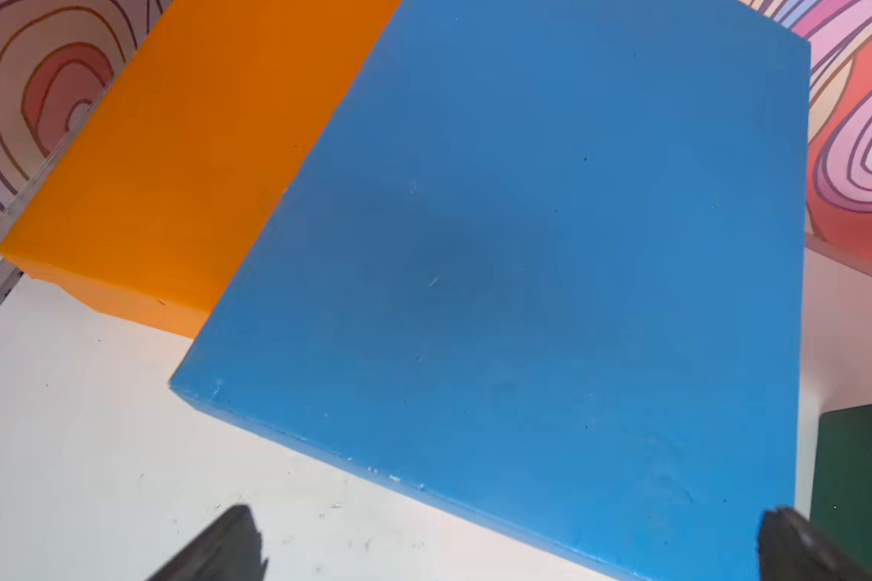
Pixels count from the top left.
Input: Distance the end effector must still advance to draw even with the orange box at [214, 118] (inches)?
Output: 10.8 inches
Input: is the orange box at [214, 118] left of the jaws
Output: Yes
